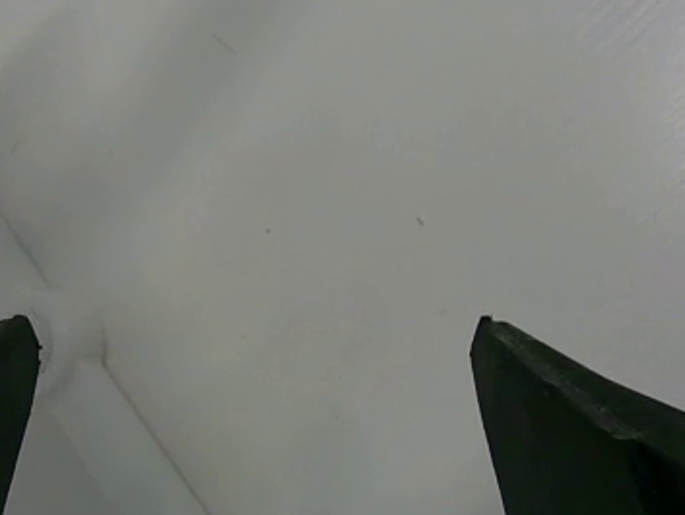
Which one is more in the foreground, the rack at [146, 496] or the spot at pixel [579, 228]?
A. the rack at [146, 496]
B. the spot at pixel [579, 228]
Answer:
B
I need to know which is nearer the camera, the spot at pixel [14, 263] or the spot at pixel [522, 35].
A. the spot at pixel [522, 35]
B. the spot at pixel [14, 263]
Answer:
A
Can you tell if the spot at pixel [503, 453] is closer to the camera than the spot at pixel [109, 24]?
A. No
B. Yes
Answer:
B
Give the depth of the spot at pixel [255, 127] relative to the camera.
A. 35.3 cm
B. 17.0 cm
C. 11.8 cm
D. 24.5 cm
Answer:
A
